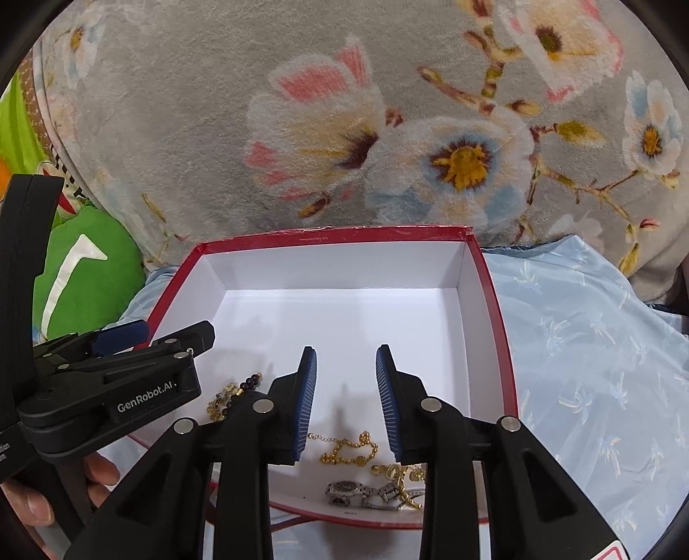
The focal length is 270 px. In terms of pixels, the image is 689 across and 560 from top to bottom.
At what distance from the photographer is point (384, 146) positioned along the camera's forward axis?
26.3cm

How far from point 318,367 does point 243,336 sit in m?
0.108

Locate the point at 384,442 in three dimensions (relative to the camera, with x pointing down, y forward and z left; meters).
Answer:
(0.134, 0.205, -0.033)

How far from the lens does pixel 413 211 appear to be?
32.7cm

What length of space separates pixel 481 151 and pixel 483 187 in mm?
49

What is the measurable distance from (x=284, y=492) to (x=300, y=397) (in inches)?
7.02

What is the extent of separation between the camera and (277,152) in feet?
0.915

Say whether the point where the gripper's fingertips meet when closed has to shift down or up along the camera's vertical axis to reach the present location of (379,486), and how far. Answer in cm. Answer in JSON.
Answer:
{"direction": "down", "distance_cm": 12.8}

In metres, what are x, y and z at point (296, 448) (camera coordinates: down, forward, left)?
(0.047, 0.068, 0.015)

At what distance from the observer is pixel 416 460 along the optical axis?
0.066 meters

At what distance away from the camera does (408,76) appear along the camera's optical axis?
0.638 feet

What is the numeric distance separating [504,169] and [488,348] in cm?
20.9

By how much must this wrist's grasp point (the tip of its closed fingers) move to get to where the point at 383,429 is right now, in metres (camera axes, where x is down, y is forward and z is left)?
(0.088, 0.084, -0.032)

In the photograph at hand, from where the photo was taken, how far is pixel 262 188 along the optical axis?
32.5 cm

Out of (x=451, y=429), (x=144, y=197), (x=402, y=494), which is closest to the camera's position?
(x=451, y=429)

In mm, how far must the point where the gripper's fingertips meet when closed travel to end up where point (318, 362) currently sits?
150

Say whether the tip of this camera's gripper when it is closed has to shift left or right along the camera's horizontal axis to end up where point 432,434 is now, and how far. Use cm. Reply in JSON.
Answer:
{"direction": "right", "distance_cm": 2.4}

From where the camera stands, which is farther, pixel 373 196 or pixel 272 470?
pixel 373 196

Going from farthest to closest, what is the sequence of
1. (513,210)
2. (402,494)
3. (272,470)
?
(513,210) > (272,470) > (402,494)

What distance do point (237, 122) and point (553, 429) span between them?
47.6 centimetres

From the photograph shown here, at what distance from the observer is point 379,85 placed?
0.677 ft

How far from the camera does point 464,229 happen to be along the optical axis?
239 millimetres

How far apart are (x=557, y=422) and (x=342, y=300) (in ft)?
0.941

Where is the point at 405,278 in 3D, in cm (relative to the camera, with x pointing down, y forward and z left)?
(-1.3, 30.0, -6.8)

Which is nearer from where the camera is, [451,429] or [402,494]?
[451,429]

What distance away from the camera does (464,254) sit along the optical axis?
257 mm
